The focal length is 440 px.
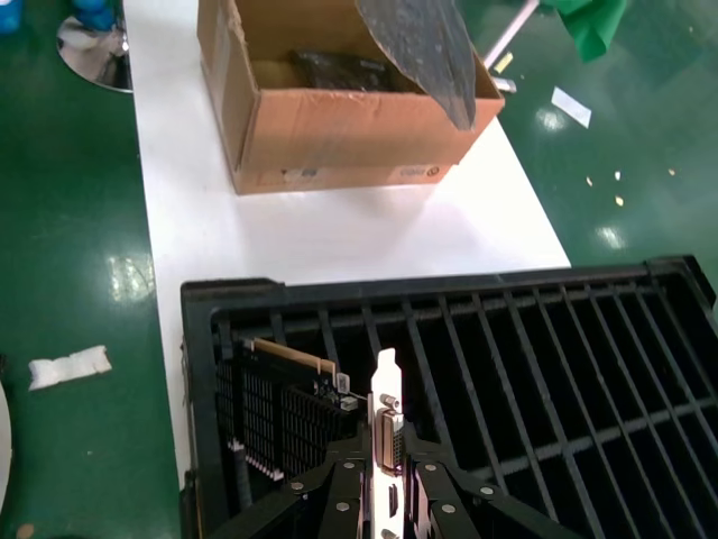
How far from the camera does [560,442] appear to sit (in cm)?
38.0

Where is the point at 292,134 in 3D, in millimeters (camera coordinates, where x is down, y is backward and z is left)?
(-147, -468, 74)

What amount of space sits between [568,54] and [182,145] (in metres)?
2.921

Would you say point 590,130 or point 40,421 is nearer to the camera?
point 40,421

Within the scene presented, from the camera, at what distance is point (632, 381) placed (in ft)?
1.450

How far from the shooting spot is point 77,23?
4.660 feet

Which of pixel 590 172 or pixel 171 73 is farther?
pixel 590 172

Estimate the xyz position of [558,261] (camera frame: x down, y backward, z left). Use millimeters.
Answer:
(-17, -672, -302)

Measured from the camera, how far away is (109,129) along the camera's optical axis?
129.6 centimetres

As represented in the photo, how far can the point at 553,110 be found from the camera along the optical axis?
2342 millimetres

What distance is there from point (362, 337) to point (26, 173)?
3.989 feet

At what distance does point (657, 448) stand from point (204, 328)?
1.412 feet

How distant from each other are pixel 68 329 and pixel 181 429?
80.7 cm

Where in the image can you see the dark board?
(282, 405)

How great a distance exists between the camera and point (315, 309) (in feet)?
1.169

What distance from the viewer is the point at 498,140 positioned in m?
0.772

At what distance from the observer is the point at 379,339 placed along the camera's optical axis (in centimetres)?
39.2

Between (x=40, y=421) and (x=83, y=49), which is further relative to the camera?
(x=83, y=49)
